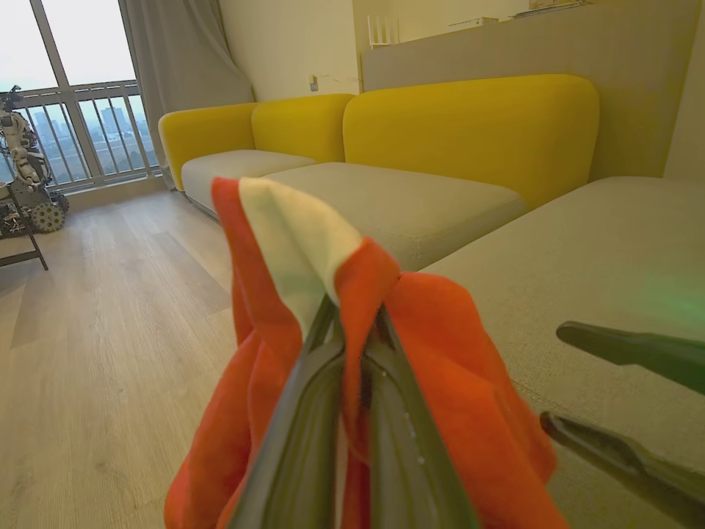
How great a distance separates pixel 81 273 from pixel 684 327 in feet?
7.260

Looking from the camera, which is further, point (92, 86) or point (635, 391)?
point (92, 86)

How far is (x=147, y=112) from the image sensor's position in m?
3.088

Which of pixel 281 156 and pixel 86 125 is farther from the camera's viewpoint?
pixel 86 125

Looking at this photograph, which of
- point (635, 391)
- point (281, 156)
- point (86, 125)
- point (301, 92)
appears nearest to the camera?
point (635, 391)

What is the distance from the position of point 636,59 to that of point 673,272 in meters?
0.891

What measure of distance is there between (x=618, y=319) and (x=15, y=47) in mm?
4094

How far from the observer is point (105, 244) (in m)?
2.141

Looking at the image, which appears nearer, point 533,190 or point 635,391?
point 635,391

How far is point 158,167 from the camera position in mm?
3420

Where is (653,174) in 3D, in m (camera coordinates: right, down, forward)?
(1.040, -0.311, 1.176)

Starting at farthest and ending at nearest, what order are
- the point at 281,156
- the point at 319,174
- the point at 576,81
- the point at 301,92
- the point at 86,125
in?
the point at 86,125 > the point at 301,92 > the point at 281,156 > the point at 319,174 > the point at 576,81

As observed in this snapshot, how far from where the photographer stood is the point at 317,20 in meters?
2.224

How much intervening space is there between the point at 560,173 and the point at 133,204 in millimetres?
3099

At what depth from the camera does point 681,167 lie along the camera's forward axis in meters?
1.176

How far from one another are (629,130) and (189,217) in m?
2.414

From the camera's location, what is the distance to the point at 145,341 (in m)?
1.206

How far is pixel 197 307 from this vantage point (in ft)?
4.480

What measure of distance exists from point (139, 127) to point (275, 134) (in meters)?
1.655

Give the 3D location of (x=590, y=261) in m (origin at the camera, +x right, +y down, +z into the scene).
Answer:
(0.415, -0.004, 0.611)

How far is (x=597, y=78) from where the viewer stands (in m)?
1.137

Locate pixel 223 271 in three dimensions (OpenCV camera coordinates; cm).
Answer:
(-58.2, 3.1, 163.1)

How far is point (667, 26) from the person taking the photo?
966 mm
